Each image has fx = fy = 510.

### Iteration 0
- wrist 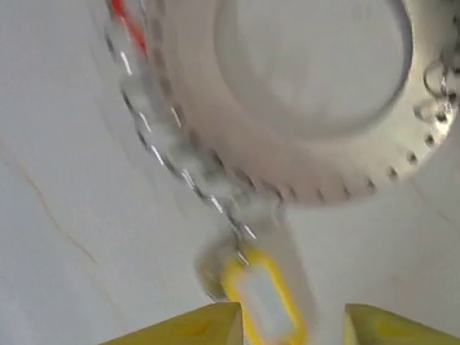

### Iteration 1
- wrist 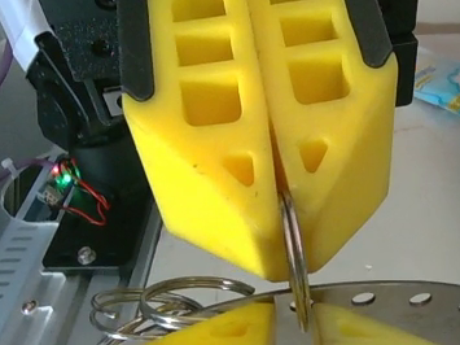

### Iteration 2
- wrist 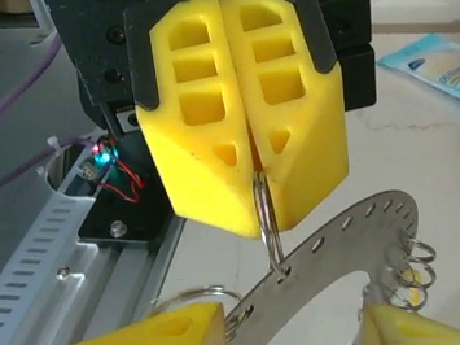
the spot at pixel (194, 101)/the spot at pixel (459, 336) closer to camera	the spot at pixel (459, 336)
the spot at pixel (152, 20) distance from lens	13.7 cm
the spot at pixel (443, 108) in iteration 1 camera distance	48.8 cm
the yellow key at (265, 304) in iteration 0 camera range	20.7 cm
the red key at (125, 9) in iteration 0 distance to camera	20.8 cm
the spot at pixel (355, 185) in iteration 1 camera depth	8.7 cm
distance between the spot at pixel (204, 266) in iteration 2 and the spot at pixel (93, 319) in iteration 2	8.4 cm
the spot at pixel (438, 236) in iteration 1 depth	38.1 cm
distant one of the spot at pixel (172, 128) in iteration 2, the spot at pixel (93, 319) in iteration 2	the spot at pixel (93, 319) in iteration 2
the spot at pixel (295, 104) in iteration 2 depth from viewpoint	11.6 cm
